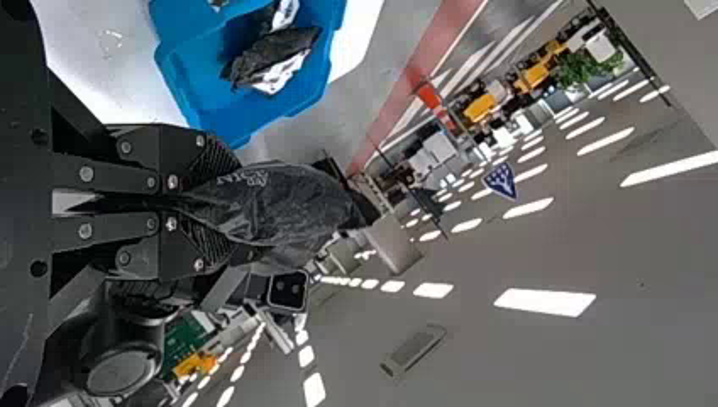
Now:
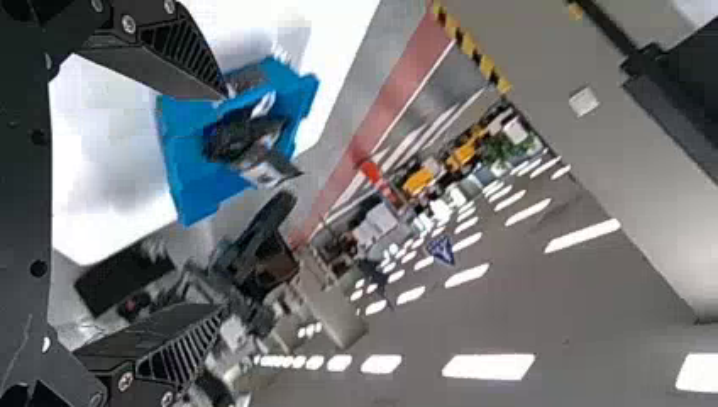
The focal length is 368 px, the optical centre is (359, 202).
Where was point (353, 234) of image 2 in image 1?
[409, 163]
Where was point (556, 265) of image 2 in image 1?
[635, 200]
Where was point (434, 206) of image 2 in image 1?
[497, 133]
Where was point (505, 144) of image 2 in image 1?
[586, 63]
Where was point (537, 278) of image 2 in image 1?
[609, 214]
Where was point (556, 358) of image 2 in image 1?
[621, 298]
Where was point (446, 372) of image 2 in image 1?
[499, 302]
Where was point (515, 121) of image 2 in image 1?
[602, 34]
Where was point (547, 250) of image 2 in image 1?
[627, 182]
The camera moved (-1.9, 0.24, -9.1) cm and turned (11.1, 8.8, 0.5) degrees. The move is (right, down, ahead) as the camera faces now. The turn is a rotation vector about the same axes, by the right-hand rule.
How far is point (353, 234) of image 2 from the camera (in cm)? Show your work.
Match in image 1: (409, 163)
Lens distortion: small
Corrected for the turn = (409, 163) rotated by (-11.1, -8.8, -0.5) degrees = (352, 235)
Parallax in x = 352 - 353 = -1 px, too small to triangulate
Depth by eye ≈ 969.3 cm
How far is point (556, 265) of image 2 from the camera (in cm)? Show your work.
Match in image 1: (635, 200)
Lens distortion: small
Corrected for the turn = (635, 200) rotated by (-11.1, -8.8, -0.5) degrees = (559, 267)
Parallax in x = 559 - 556 = 3 px, too small to triangulate
Depth by eye ≈ 438.2 cm
